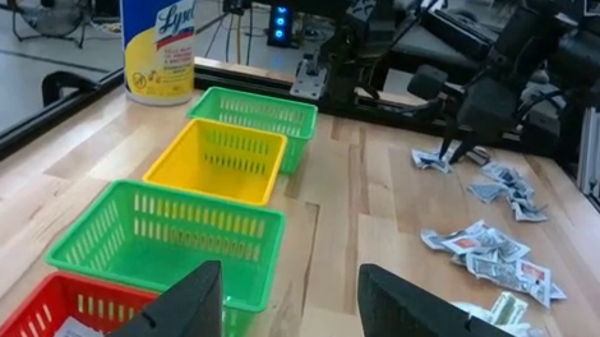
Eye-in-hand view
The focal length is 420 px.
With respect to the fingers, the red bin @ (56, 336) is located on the left.
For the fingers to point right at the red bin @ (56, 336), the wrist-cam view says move down.
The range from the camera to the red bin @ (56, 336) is 26.4 cm.
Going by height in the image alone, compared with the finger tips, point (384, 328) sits lower.
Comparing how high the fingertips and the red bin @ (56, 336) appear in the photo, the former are higher.
